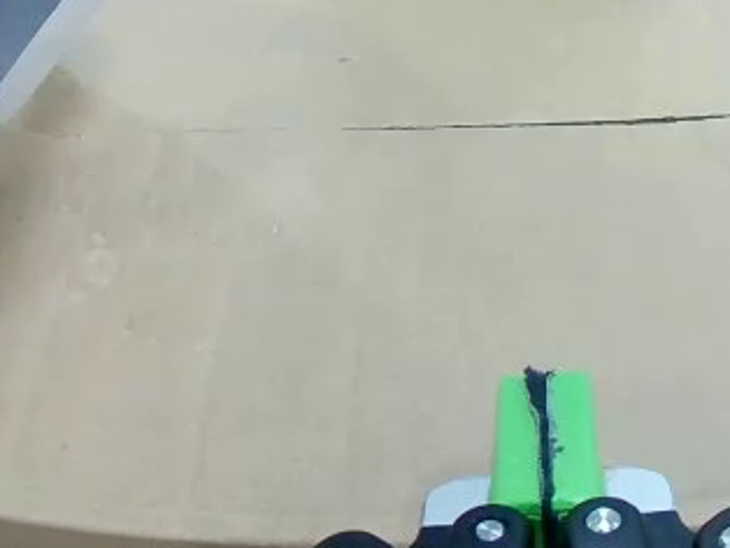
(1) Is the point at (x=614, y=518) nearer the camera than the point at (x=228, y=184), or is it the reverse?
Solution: point at (x=614, y=518)
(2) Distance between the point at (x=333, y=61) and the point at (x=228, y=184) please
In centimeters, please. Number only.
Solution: 6.7
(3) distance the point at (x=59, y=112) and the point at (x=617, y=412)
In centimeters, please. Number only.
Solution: 21.1
